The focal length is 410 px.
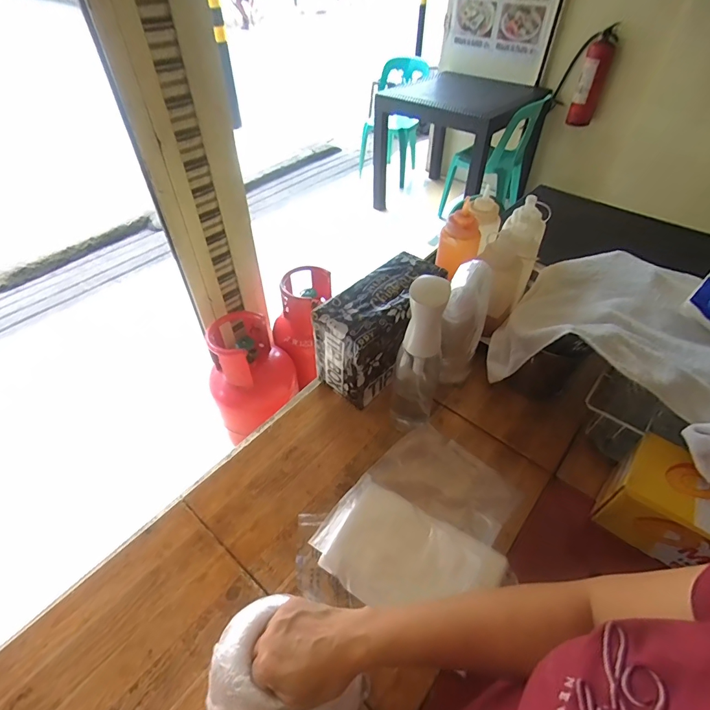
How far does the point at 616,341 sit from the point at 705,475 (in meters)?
0.197

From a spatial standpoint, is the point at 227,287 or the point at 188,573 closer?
the point at 188,573

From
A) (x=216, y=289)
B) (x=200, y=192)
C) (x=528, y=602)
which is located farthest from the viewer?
(x=216, y=289)

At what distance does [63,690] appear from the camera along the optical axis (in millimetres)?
453

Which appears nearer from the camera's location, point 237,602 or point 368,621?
point 368,621

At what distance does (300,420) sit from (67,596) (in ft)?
1.254

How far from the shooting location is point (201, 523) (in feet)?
1.891

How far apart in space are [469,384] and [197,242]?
0.950 m

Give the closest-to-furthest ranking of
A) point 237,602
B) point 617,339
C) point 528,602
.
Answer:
point 528,602
point 237,602
point 617,339

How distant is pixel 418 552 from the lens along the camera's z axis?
21.11 inches

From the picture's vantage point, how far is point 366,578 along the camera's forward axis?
520 millimetres

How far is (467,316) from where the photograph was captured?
642mm

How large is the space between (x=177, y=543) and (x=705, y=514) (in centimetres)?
67.2

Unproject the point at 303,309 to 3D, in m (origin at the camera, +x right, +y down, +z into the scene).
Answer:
(-0.187, -0.163, 1.478)

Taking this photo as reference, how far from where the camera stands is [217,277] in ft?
4.605

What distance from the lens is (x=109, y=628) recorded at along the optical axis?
49.3cm

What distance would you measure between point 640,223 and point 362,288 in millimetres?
1406

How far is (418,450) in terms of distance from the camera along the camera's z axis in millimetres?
663

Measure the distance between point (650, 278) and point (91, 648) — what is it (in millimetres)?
964

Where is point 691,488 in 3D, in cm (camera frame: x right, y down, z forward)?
(42.3, 16.7, 51.2)

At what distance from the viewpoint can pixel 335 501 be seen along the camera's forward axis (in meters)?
0.606

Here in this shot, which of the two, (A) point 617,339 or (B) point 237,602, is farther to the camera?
(A) point 617,339

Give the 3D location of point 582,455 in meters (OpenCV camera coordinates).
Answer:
(0.367, 0.161, 0.656)
